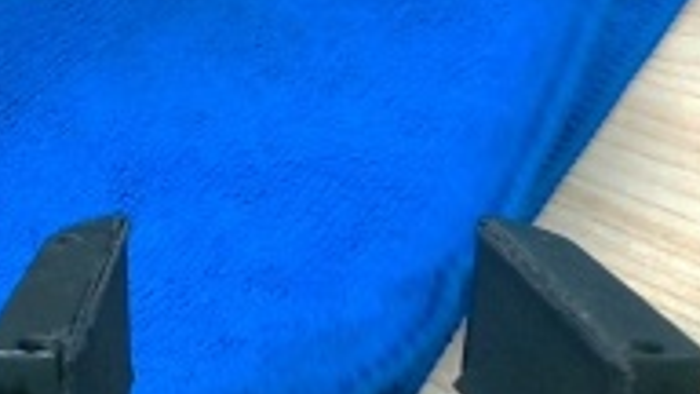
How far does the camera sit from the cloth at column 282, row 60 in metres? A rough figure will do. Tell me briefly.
Close to 0.18 m.
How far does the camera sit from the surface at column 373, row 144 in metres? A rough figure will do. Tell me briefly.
Close to 0.17 m.
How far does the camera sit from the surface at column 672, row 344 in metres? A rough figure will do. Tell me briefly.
Close to 0.07 m.
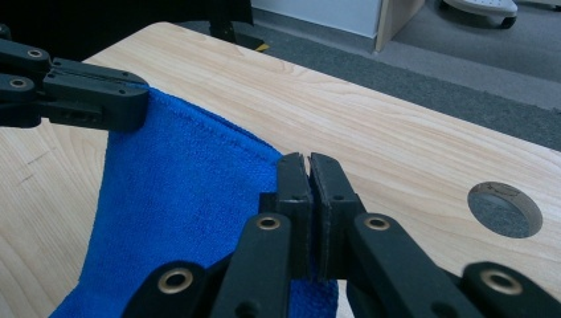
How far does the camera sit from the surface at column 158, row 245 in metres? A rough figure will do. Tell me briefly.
Close to 0.14 m.
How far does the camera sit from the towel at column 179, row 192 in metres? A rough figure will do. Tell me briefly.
Close to 0.13 m.
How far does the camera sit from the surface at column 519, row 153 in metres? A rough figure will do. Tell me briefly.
Close to 0.25 m.
